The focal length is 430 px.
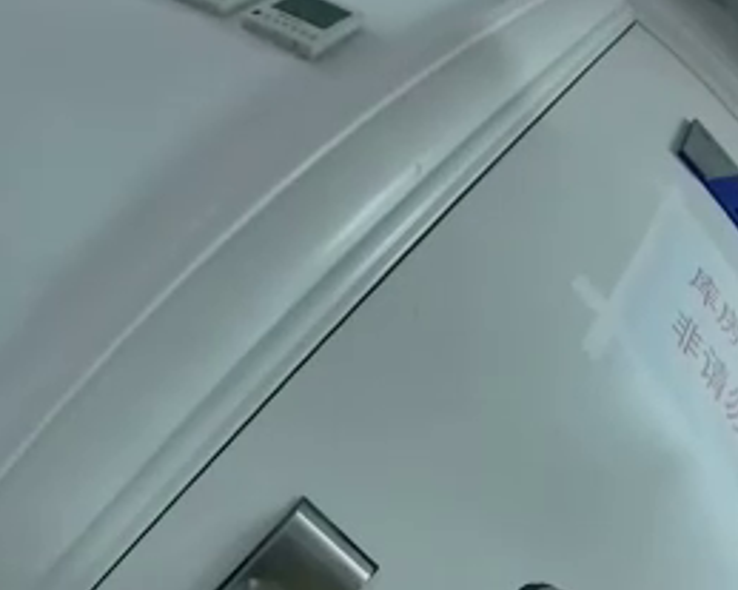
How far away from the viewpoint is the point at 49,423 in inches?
8.16

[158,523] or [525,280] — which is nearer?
[158,523]

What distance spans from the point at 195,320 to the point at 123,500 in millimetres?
124

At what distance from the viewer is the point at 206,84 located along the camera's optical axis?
376mm

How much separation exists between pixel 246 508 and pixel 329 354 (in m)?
0.12

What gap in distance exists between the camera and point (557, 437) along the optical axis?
32.2 centimetres

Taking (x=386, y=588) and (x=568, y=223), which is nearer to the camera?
(x=386, y=588)

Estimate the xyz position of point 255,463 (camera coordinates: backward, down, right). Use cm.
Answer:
(-25.4, 10.5, -7.0)

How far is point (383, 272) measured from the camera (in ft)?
1.10

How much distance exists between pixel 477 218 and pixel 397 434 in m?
0.20

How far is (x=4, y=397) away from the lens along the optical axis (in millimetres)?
212

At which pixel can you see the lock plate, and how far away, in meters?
[300, 577], 0.224 meters

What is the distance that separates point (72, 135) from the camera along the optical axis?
1.070 ft

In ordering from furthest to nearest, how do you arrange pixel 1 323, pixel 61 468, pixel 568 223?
pixel 568 223, pixel 1 323, pixel 61 468

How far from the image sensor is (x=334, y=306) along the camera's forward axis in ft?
1.02

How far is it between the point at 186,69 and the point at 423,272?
0.28 m

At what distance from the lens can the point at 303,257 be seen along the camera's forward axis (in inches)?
12.09

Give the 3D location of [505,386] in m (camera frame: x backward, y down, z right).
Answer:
(-0.326, 0.063, 0.103)
